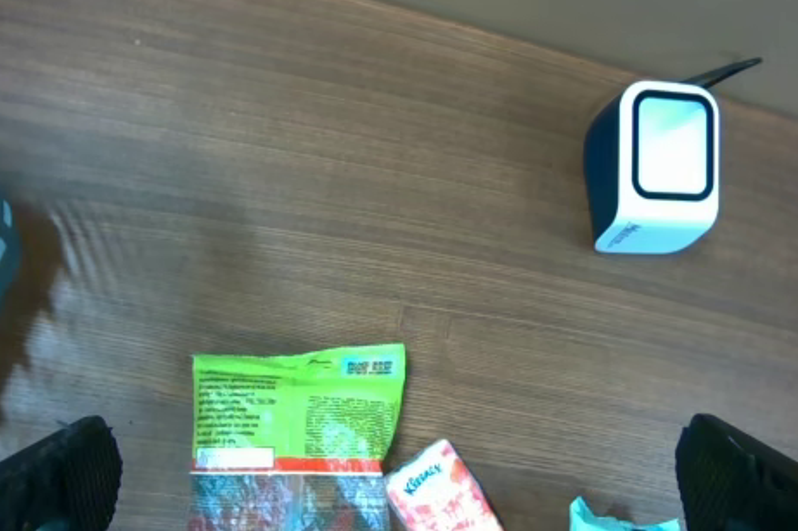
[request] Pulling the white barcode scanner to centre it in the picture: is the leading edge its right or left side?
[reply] Left.
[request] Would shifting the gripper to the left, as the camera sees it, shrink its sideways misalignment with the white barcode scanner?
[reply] No.
